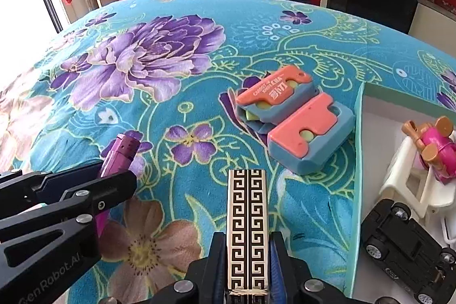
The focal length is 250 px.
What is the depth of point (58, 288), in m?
0.06
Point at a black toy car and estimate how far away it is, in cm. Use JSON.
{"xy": [407, 250], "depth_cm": 10.5}
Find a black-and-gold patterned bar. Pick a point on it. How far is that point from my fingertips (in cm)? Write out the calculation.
Where the fingertips would meet: pixel (246, 244), depth ~ 12.9 cm
Black-and-gold patterned bar: pixel (248, 234), depth ~ 11.3 cm
Forward = object depth - fingertip depth = 11.3 - 12.9 = -1.6 cm
Right of the fingertips ~ 0.1 cm
Down from the fingertips ~ -1.0 cm
Distance = sqrt(forward**2 + right**2 + down**2) = sqrt((-1.6)**2 + 0.1**2 + (-1.0)**2) = 1.9 cm
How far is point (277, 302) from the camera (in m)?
0.08
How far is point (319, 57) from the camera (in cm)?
23.7
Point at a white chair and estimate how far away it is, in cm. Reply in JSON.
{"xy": [399, 173], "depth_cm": 12.5}
